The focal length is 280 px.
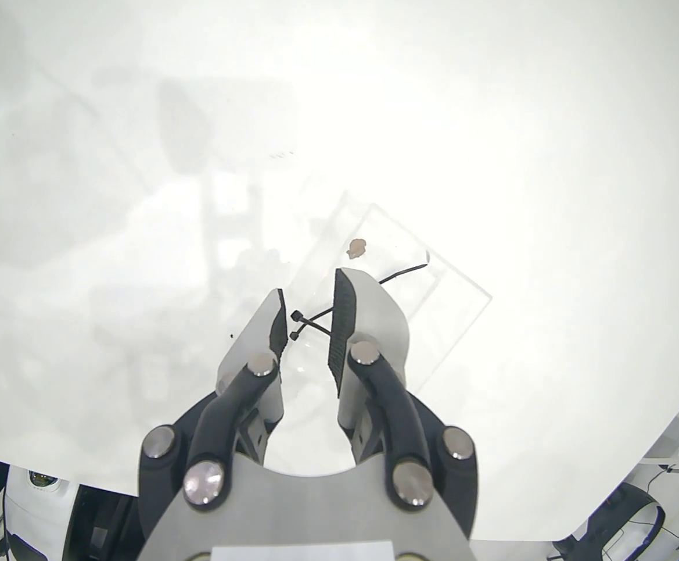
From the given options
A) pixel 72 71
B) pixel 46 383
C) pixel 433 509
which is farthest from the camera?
pixel 46 383

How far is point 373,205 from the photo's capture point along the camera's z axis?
0.18 m

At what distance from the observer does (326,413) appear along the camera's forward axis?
8.56 inches

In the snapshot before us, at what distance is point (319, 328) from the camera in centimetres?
19.2

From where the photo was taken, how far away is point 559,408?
0.30 m

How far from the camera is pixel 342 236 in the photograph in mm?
184

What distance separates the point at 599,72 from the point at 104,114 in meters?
0.33

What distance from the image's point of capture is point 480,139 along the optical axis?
0.626ft

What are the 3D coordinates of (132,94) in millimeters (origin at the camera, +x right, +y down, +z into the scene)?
(-106, -94, 130)

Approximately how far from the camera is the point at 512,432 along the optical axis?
0.28m

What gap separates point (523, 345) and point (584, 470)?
245mm

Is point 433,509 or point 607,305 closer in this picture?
point 433,509

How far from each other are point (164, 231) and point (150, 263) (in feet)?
0.07

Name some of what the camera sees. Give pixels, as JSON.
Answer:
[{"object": "clear plastic plate", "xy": [422, 321]}]

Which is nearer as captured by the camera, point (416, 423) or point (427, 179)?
point (416, 423)

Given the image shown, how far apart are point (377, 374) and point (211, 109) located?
15.5 cm

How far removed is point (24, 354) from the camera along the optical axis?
0.14m

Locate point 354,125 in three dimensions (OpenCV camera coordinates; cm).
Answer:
(0.8, -9.2, 16.6)
